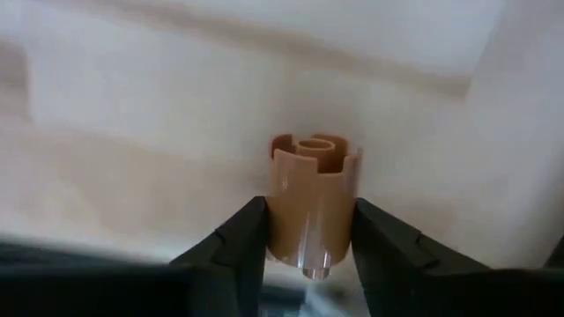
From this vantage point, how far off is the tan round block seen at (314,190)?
82 mm.
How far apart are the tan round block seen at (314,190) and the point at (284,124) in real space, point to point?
28 mm.
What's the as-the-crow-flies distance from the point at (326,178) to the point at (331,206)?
9 mm.
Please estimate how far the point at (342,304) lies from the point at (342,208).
58 mm.
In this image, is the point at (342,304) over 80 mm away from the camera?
Yes.
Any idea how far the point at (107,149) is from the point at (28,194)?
35 mm.
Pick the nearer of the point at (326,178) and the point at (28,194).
The point at (326,178).
